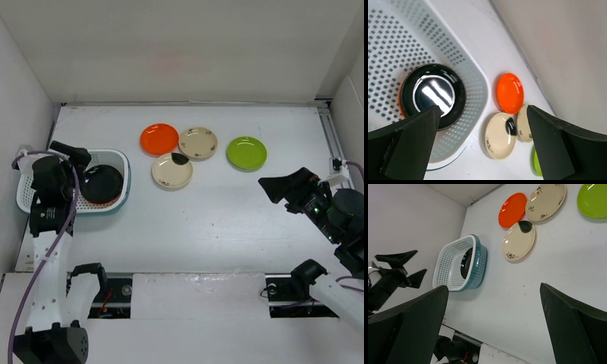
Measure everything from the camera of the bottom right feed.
the lime green plate near x=605, y=192 lateral displacement from the gripper axis:
right: 27 cm
fingertip approach distance the lime green plate near x=605, y=192:
32 cm
